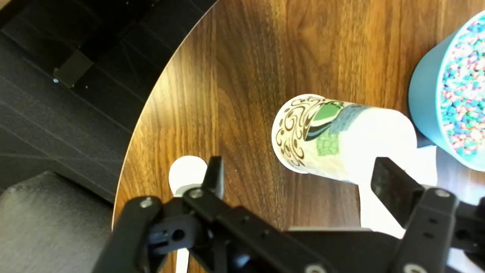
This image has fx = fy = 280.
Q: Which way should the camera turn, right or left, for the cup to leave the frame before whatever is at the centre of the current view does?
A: Left.
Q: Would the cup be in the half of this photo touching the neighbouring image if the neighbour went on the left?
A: No.
